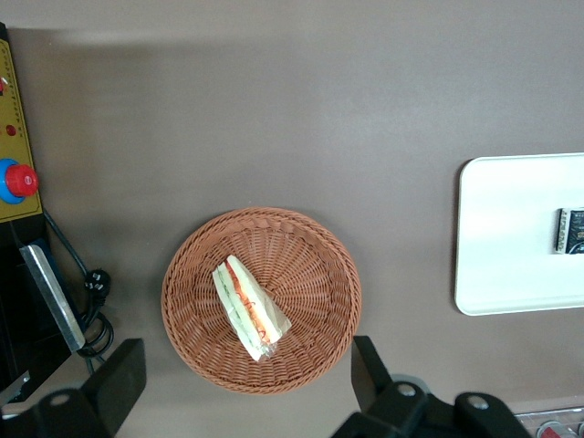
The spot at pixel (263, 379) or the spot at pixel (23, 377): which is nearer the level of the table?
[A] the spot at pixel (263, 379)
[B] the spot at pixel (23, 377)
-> A
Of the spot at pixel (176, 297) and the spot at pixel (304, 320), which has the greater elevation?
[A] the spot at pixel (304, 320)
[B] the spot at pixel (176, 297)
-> B
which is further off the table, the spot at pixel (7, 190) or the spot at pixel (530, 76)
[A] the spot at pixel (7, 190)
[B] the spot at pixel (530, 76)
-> A
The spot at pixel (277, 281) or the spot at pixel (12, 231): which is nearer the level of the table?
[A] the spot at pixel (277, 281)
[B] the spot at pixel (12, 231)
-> A
